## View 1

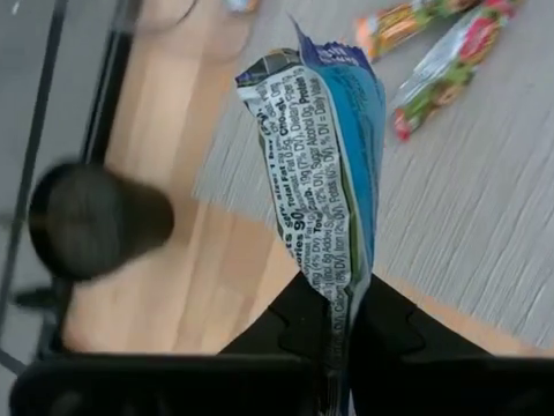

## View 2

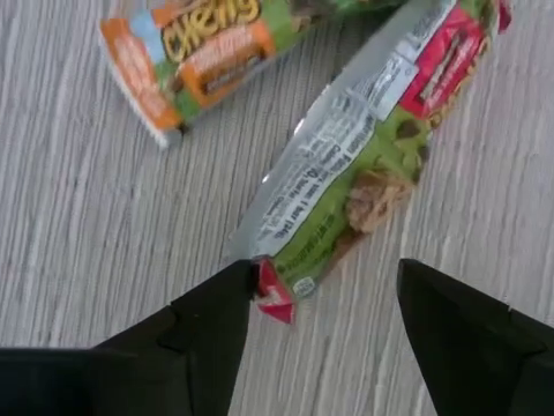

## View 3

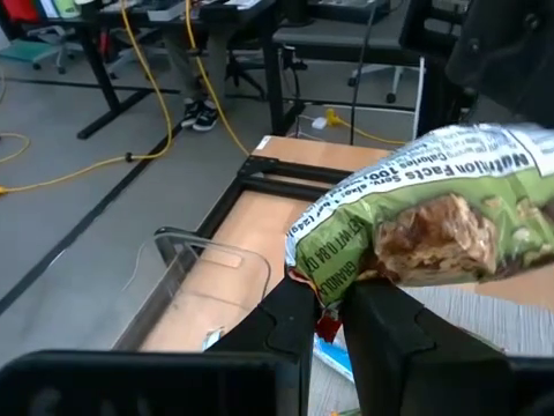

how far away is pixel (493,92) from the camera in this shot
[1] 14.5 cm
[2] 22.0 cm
1
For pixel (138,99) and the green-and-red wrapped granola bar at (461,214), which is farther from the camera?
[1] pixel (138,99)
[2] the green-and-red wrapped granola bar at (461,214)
1
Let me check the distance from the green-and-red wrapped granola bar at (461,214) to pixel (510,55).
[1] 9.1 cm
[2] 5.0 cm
1
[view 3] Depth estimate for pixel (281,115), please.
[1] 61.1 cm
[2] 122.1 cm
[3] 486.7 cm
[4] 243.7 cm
4
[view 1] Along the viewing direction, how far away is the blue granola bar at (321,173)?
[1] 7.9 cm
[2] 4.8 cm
1
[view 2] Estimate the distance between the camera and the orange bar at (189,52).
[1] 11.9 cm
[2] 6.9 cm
1
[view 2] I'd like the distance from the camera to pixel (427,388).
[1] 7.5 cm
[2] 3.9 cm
1
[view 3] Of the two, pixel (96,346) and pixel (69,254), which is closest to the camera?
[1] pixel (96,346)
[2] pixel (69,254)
1
